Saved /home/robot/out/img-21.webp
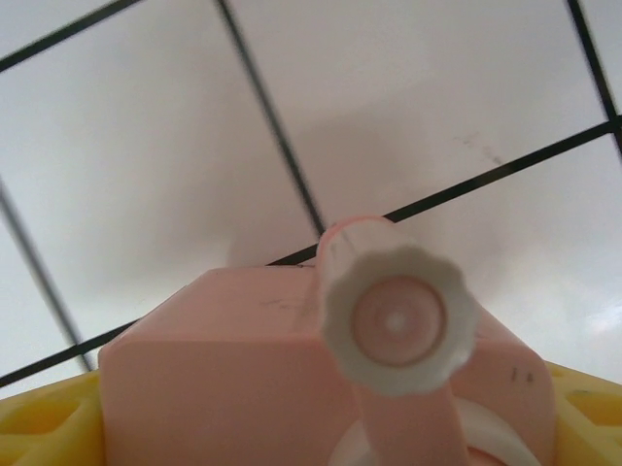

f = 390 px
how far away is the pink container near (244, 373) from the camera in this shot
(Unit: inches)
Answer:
The depth of the pink container near (244, 373) is 2.3 inches.
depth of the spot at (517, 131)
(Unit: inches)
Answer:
Seen from the camera, the spot at (517, 131) lies at a depth of 4.9 inches.
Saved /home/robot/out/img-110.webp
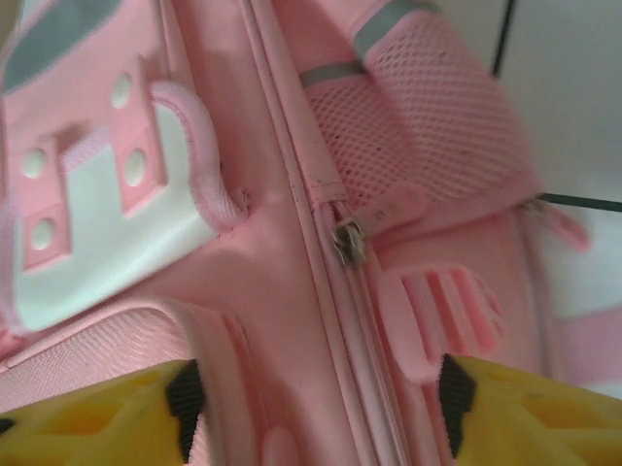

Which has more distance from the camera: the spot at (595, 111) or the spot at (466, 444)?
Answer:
Of the spot at (466, 444) and the spot at (595, 111), the one with the larger depth is the spot at (595, 111).
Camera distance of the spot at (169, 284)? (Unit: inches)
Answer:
The depth of the spot at (169, 284) is 5.5 inches.
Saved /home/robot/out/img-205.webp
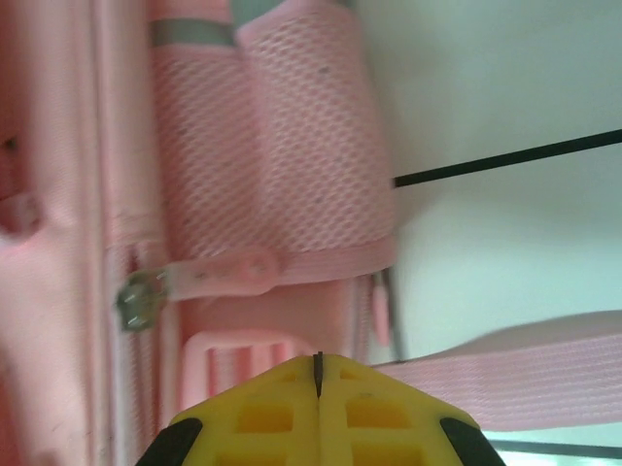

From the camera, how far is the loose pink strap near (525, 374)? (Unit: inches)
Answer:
The photo places the loose pink strap near (525, 374) at a depth of 5.2 inches.
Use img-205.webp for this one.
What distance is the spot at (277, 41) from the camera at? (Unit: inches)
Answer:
The camera sees the spot at (277, 41) at a depth of 5.0 inches.
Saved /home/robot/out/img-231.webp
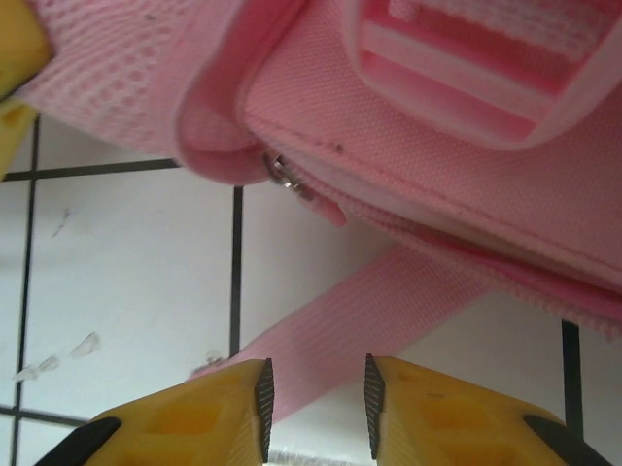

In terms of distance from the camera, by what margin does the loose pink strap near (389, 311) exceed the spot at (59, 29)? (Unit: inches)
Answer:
Relative to the camera, the loose pink strap near (389, 311) is deeper than the spot at (59, 29) by 1.5 inches.
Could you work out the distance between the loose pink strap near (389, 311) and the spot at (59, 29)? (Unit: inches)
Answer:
The spot at (59, 29) lies at a distance from the loose pink strap near (389, 311) of about 4.1 inches.
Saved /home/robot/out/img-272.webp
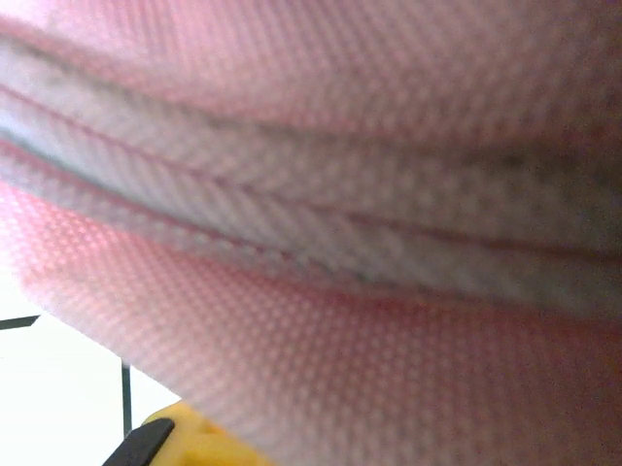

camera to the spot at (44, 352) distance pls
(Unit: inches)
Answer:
Measured from the camera, the spot at (44, 352) is 5.6 inches away.
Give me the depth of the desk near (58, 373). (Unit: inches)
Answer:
The z-distance from the camera to the desk near (58, 373) is 5.4 inches.
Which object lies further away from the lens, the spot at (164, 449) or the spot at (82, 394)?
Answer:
Between the spot at (164, 449) and the spot at (82, 394), the one lying at greater depth is the spot at (82, 394).
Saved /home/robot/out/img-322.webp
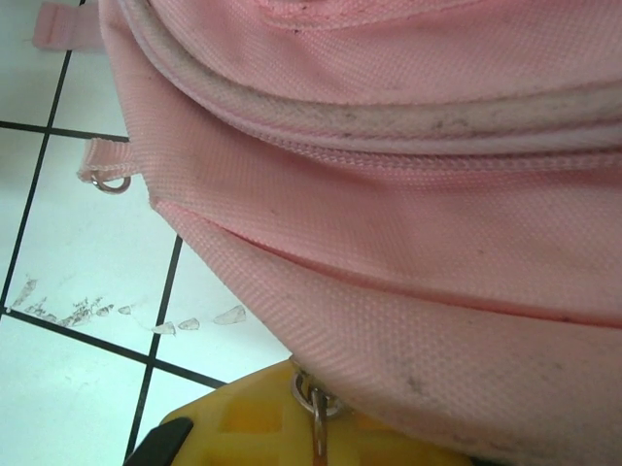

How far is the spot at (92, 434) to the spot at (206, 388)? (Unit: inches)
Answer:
Straight-line distance, the spot at (92, 434) to the spot at (206, 388): 2.5 inches.
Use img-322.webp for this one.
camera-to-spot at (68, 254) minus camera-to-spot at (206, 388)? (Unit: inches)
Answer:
Along the optical axis, the spot at (68, 254) lies beyond the spot at (206, 388) by 1.2 inches.
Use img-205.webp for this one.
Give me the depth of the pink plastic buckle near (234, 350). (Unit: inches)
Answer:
The pink plastic buckle near (234, 350) appears at a camera distance of 5.2 inches.
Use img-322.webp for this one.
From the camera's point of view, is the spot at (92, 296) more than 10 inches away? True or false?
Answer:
False.
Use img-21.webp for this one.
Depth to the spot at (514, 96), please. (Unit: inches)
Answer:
The range from the camera to the spot at (514, 96) is 4.8 inches.
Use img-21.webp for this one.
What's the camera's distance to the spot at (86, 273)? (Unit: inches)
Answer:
The camera depth at the spot at (86, 273) is 5.4 inches.
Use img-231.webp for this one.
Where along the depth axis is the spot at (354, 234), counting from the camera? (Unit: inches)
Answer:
Seen from the camera, the spot at (354, 234) lies at a depth of 4.7 inches.
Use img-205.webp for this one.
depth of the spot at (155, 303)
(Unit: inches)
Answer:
The photo places the spot at (155, 303) at a depth of 4.6 inches.
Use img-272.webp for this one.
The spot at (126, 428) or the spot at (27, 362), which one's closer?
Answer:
Of the spot at (27, 362) and the spot at (126, 428), the one in front from the camera's view is the spot at (126, 428).
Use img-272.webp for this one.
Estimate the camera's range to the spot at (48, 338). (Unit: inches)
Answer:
The distance from the camera to the spot at (48, 338) is 5.6 inches.
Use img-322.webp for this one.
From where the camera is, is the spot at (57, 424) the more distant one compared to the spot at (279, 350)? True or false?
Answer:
True.
